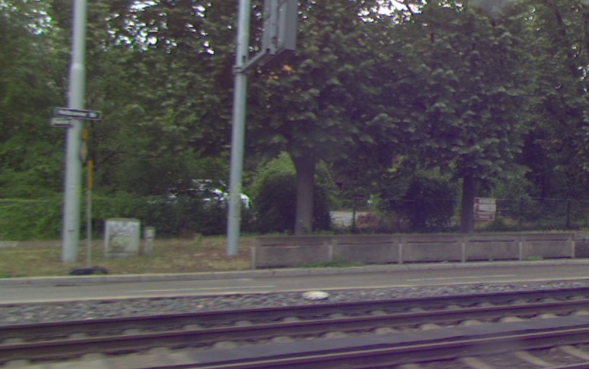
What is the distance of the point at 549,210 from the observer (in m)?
34.7

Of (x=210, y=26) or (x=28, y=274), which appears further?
(x=210, y=26)

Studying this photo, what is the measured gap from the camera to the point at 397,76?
24.1 m

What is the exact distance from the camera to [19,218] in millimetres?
24760

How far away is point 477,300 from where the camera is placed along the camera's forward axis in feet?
37.6

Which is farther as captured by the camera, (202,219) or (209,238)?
(202,219)

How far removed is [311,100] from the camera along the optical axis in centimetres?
2185

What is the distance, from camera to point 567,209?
3485cm

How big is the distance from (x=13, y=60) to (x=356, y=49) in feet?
40.0

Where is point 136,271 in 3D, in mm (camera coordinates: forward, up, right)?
(18126, -1937, -3532)

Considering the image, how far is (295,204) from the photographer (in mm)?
23896

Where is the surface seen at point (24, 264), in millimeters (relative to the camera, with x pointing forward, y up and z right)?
(18750, -1809, -6123)

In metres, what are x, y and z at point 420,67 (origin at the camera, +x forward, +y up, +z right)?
(22.54, 3.47, 3.90)

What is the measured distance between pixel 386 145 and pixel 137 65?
7.72 meters

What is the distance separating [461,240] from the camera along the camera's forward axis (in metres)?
21.7

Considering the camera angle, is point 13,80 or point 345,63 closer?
point 345,63

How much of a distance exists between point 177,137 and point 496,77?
34.2ft

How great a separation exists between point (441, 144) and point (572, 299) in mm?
13347

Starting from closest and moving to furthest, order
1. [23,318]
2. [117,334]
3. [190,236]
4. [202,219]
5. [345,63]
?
[117,334], [23,318], [345,63], [190,236], [202,219]

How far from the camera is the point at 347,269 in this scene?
64.4 feet

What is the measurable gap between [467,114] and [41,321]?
16.5 m

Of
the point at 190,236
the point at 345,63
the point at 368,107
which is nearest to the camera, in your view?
the point at 345,63

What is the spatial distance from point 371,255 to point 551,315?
10.8m
